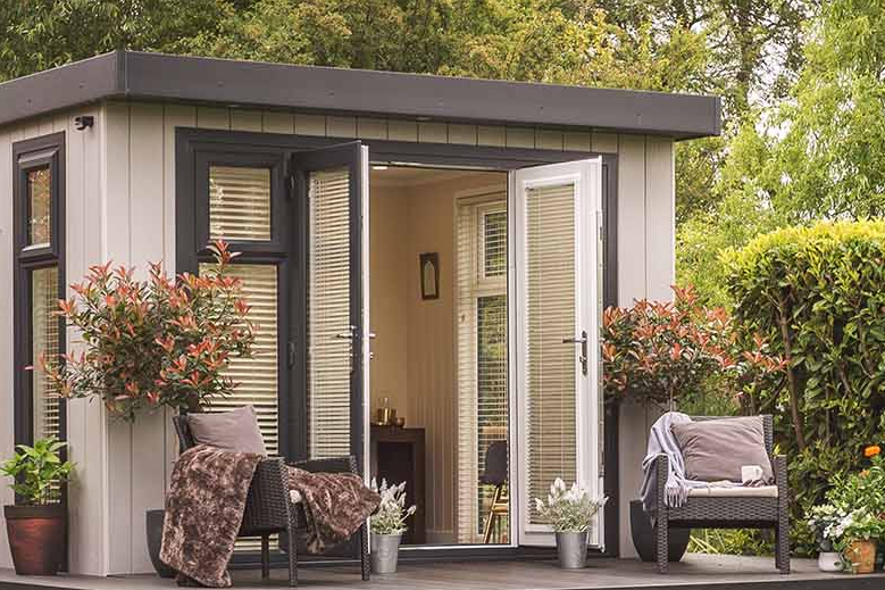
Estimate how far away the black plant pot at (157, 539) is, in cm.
968.0
